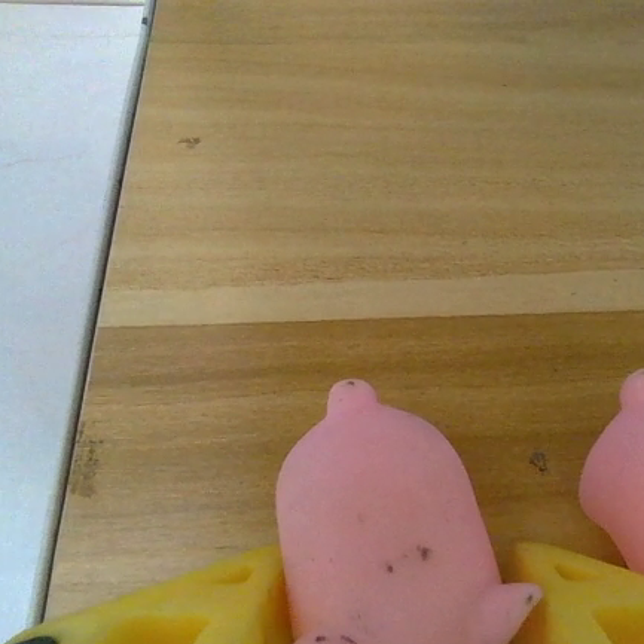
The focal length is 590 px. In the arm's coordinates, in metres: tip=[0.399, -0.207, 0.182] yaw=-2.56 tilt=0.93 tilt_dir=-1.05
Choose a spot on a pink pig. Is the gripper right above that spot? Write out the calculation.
Pink pig: at (403, 613)
Where the gripper would land: (403, 573)
Error right in the picture ≈ -0.003 m
Error up in the picture ≈ -0.008 m
Picture right, in the arm's axes = (cos(yaw), sin(yaw)) = (cos(-2.56), sin(-2.56)) = (-0.836, -0.549)
Picture up, in the arm's axes = (-sin(yaw), cos(yaw)) = (0.549, -0.836)
Move = error right * picture right + error up * picture up = -0.003 * (-0.836, -0.549) + (-0.008) * (0.549, -0.836) = (-0.002, 0.008) m
Goal = tip + move = (0.399, -0.207) + (-0.002, 0.008) = (0.397, -0.199) m
Distance to move = sqrt((-0.002)^2 + 0.008^2) = 0.008 m
Lined up (within 0.02 m)? 0.008 < 0.02, so yes
